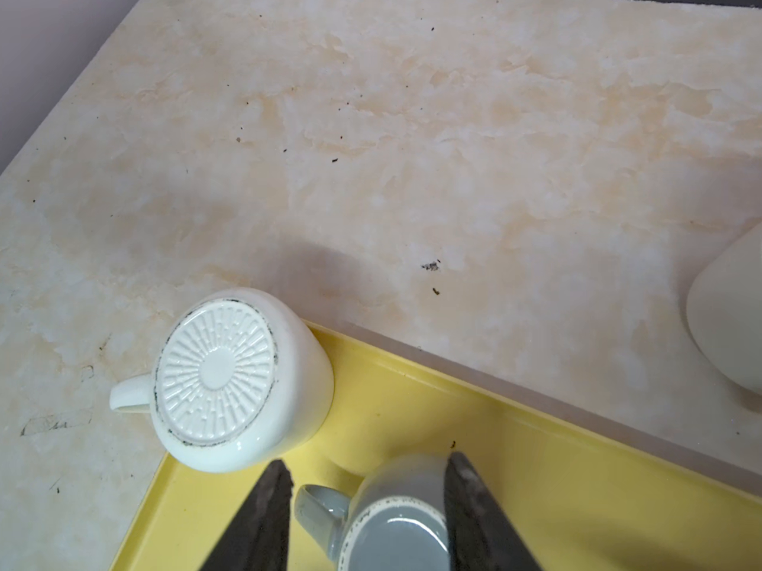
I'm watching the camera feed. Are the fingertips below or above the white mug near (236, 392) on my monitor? below
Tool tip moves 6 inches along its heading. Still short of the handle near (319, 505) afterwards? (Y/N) N
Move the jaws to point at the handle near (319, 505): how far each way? left by 1 inch, down by 4 inches
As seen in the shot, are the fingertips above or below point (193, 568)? above
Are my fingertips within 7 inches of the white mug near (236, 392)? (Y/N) Y
